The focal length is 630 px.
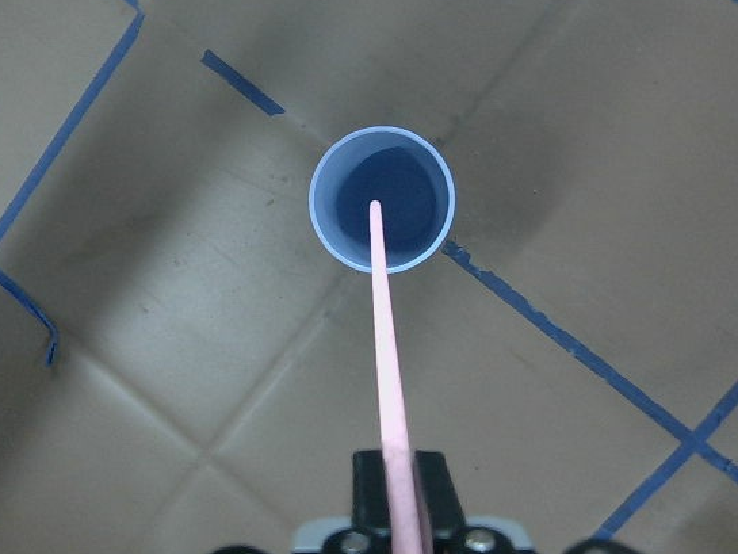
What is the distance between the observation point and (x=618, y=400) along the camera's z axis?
427mm

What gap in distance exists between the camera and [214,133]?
0.456 metres

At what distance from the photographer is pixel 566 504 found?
438 millimetres

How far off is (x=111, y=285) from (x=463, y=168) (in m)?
0.280

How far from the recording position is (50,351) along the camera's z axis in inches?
19.35

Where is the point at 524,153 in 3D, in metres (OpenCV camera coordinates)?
(0.105, -0.083, 0.422)

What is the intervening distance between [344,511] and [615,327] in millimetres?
233

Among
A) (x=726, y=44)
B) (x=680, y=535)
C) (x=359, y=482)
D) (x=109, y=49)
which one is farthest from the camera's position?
(x=109, y=49)

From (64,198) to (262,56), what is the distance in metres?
0.190

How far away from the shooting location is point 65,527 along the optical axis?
1.651 feet

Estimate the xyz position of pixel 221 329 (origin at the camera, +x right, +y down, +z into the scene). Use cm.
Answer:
(-11.0, 3.9, 46.8)

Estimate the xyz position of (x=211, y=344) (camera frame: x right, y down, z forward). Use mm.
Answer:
(-118, 51, 470)

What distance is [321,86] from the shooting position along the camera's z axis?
44.0 centimetres

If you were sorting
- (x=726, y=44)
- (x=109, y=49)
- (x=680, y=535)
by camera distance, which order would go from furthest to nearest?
(x=109, y=49)
(x=680, y=535)
(x=726, y=44)

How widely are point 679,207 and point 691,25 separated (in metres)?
0.117

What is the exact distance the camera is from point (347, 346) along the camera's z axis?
45.3 cm

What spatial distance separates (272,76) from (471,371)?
0.253 m

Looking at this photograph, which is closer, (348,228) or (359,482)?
(359,482)

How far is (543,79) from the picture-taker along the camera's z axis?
41.6 centimetres

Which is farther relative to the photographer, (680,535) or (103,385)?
(103,385)

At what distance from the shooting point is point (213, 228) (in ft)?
1.516

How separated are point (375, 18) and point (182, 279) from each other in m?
0.236
